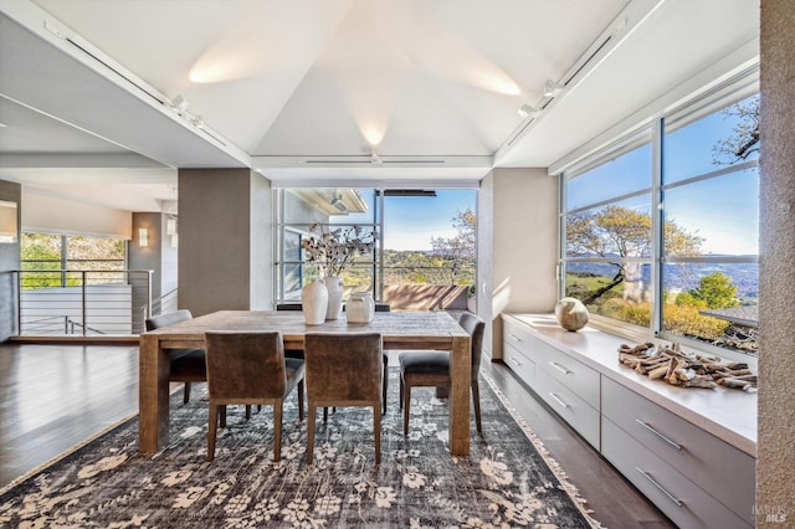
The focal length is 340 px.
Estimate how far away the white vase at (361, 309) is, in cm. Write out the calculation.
Edges: (359, 291), (359, 323)
True size ≈ 24.7 cm
Apparent size = 323 - 291 = 32 px
Depth = focal length * true size / apparent size = 340 * 24.7 / 32 = 262.4 cm
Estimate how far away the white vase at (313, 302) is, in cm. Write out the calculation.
Edges: (314, 278), (314, 325)
True size ≈ 35.5 cm
Apparent size = 325 - 278 = 47 px
Depth = focal length * true size / apparent size = 340 * 35.5 / 47 = 256.8 cm
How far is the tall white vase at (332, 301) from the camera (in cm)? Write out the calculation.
Edges: (333, 276), (335, 319)
True size ≈ 35.2 cm
Apparent size = sqrt((335 - 333)^2 + (319 - 276)^2) = 43 px
Depth = focal length * true size / apparent size = 340 * 35.2 / 43 = 278.3 cm
